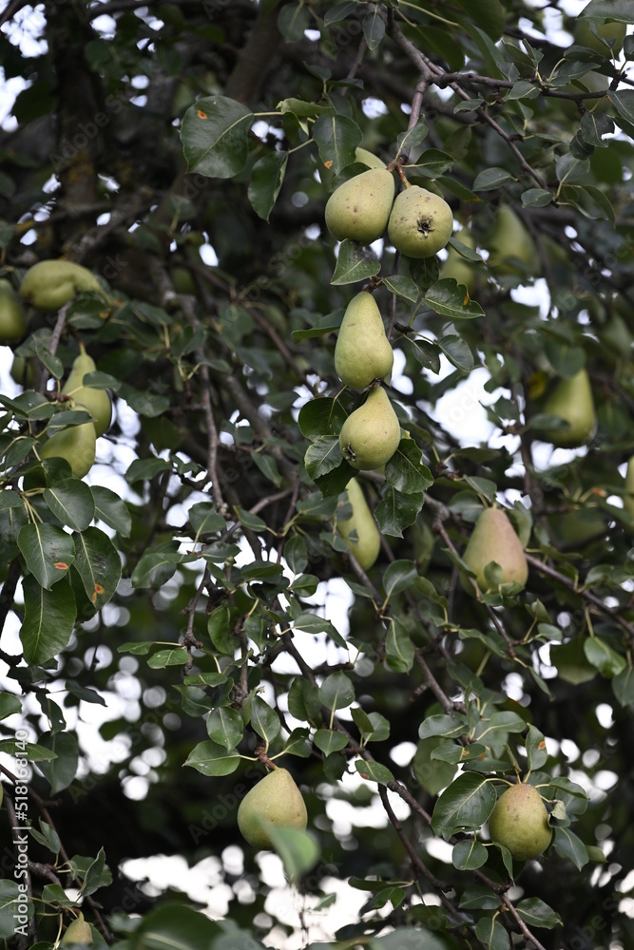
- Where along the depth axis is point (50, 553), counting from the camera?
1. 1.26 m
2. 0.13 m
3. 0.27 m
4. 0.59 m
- 1. 1.26 m
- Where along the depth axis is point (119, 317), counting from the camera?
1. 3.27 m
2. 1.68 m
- 2. 1.68 m
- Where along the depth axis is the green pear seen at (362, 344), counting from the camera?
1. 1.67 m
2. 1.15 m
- 2. 1.15 m
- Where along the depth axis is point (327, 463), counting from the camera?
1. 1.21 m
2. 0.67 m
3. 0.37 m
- 1. 1.21 m
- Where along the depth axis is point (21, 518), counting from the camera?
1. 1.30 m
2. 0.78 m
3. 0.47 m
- 1. 1.30 m
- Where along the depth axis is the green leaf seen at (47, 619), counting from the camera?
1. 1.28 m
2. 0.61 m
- 1. 1.28 m
